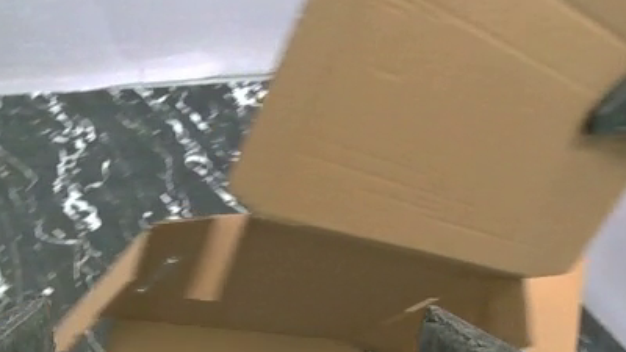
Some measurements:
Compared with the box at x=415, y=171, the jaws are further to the left in the image.
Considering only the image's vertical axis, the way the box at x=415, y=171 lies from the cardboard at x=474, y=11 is down.
